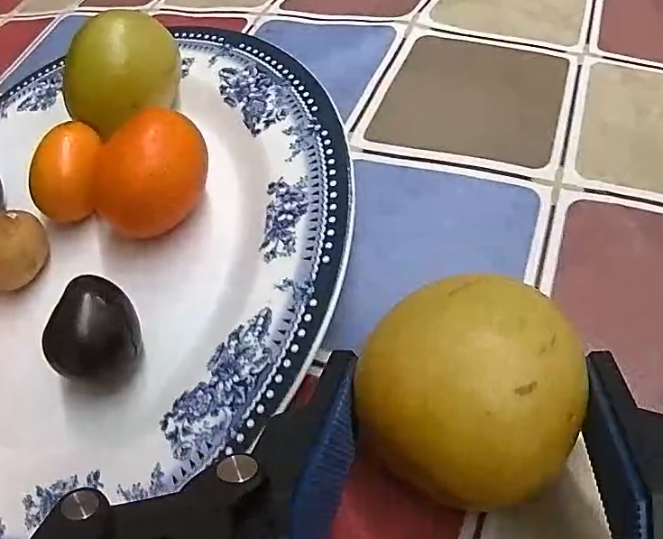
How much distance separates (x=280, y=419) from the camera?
0.325ft

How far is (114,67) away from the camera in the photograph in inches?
6.97

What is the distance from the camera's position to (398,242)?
0.542ft

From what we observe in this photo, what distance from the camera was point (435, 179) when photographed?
0.574ft

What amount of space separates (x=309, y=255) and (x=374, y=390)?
0.059 m

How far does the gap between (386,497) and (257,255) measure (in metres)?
0.077

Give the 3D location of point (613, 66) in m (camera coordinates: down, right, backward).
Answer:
(-0.083, 0.111, -0.192)

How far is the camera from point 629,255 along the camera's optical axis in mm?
148

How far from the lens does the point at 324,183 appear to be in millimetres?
164

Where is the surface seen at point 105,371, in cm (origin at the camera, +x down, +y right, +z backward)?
(2.8, -6.3, -14.2)

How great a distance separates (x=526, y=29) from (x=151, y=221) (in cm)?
17.0

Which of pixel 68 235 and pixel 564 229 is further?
pixel 68 235

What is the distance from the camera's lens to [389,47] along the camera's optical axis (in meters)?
0.216

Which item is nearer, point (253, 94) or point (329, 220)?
point (329, 220)

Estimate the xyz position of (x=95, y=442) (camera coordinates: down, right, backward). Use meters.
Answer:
(0.048, -0.069, -0.142)

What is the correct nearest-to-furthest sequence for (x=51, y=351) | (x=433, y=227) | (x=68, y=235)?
(x=51, y=351) → (x=433, y=227) → (x=68, y=235)

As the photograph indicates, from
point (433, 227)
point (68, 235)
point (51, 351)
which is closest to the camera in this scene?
point (51, 351)

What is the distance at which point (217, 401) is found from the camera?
0.448 ft

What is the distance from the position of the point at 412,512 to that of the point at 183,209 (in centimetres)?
10.7

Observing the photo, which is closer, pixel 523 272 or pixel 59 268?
pixel 523 272

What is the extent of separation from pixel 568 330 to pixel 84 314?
0.120 metres

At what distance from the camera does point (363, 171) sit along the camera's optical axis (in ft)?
0.599
